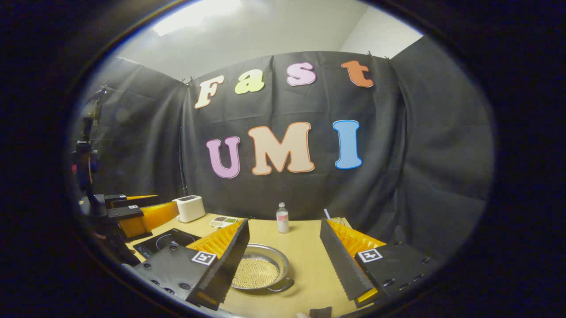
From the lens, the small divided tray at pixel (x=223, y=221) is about 30.8 inches away.
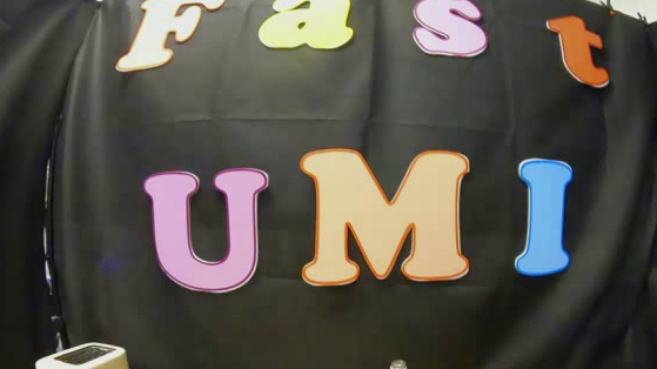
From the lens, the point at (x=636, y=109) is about 27.8 inches away.
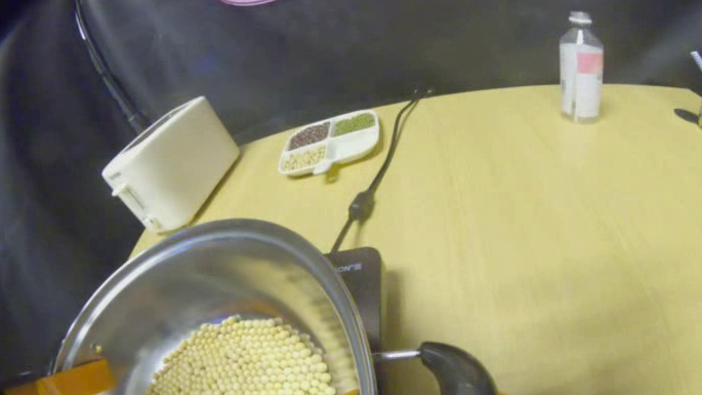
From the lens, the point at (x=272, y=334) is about 7.9 inches away.
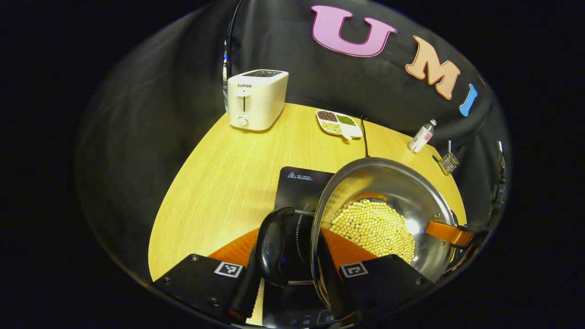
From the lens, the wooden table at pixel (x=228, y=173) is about 11.1 inches away.
